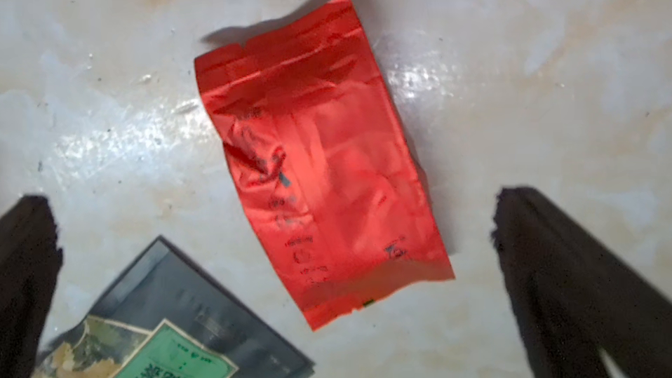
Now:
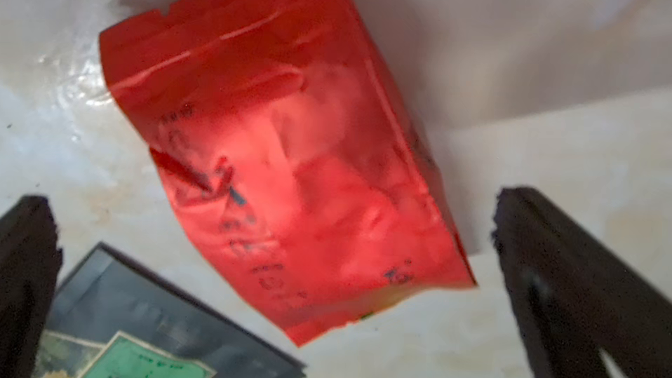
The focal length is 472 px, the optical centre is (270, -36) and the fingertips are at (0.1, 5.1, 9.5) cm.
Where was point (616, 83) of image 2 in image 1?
[545, 114]
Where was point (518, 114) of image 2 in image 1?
[479, 136]
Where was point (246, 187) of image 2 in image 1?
[292, 170]
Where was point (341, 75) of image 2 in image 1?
[362, 89]
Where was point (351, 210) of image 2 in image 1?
[364, 191]
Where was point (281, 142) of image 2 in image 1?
[320, 135]
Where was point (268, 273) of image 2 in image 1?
[300, 246]
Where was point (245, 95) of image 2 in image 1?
[297, 101]
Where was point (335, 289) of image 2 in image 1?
[348, 263]
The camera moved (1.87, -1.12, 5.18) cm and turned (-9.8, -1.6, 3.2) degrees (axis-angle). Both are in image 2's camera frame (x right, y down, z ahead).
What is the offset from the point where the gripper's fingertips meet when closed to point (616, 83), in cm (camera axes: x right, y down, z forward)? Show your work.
Match in image 1: (545, 114)
Lens distortion: small, but non-square pixels can throw off triangulation
Depth by eye ≈ 10.7 cm
Right of the camera ≈ 7.9 cm
Down from the camera ≈ 2.5 cm
Offset = (right, down, depth) - fingertips = (7.9, 2.5, 10.7) - (0.1, 5.1, 9.5) = (7.8, -2.6, 1.2) cm
Between the fingers? no
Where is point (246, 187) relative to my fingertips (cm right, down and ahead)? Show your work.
Match in image 1: (292, 170)
Lens distortion: small
Without the rotation = (292, 170) rotated by (9.8, 1.6, -3.2) degrees = (312, 78)
Disparity in y = 78 - 187 = -109 px
Pixels from centre = 78 - (-36) = 114 px
Depth = (focal length · move down - pixels from centre · move ahead) / disparity = (472 · (-1.12) - 114 · 5.18) / (-109) = (-528.64 - 590.52) / (-109) = -1119.16 / (-109) = 10.3 cm
Right of the camera ≈ -0.5 cm
Down from the camera ≈ 4.5 cm
Offset = (right, down, depth) - fingertips = (-0.5, 4.5, 10.3) - (0.1, 5.1, 9.5) = (-0.6, -0.6, 0.8) cm
Between the fingers? maybe
